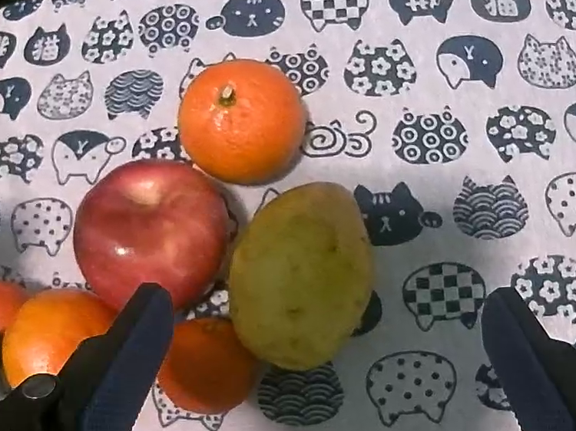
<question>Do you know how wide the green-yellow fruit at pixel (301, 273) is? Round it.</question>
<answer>The estimated width of the green-yellow fruit at pixel (301, 273) is 6 cm.</answer>
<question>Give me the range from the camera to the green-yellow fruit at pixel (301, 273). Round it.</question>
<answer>From where the picture was taken, the green-yellow fruit at pixel (301, 273) is about 17 cm away.</answer>
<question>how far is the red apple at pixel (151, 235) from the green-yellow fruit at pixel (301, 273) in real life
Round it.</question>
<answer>The vector from the green-yellow fruit at pixel (301, 273) to the red apple at pixel (151, 235) has a length of 6 cm.</answer>
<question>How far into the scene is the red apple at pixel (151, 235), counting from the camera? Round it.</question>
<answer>The depth of the red apple at pixel (151, 235) is 18 cm.</answer>
